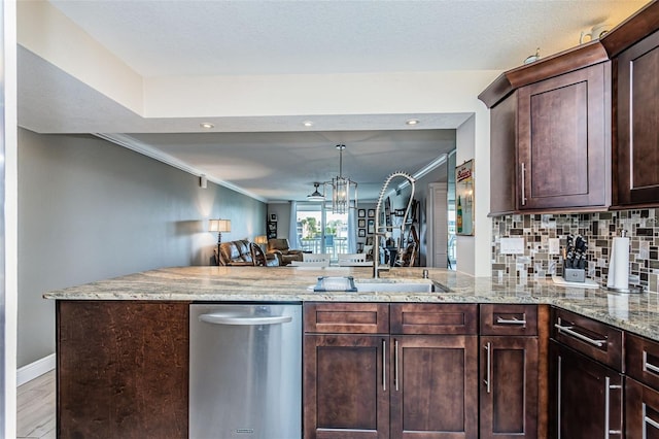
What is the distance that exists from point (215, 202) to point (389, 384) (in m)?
6.27

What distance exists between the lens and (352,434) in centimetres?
182

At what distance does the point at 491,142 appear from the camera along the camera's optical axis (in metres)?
2.45

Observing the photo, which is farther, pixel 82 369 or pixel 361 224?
pixel 361 224

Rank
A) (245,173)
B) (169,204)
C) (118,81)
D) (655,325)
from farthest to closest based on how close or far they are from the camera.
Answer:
(245,173), (169,204), (118,81), (655,325)

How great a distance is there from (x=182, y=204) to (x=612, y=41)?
555cm

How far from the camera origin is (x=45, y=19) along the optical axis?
178 centimetres

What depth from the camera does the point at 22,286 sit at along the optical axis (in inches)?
115

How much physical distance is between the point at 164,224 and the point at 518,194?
4.59 metres

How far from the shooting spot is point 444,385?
181cm

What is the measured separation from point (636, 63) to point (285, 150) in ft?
12.7

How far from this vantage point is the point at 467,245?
2662 millimetres

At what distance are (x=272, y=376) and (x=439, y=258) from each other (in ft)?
16.5

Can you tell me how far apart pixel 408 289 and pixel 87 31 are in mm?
2462

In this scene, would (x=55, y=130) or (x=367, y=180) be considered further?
(x=367, y=180)

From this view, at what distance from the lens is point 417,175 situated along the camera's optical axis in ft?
22.2

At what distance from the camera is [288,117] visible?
8.57 ft

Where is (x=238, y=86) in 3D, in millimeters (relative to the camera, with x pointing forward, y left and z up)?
(2588, 670, 981)

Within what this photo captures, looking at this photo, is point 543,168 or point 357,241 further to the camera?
point 357,241

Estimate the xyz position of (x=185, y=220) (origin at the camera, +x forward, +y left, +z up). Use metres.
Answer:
(5.84, 2.39, -0.01)

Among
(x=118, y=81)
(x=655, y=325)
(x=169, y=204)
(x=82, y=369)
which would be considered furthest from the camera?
(x=169, y=204)

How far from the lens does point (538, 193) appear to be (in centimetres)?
201

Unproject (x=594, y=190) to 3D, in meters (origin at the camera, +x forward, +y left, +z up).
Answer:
(1.82, -1.37, 0.15)
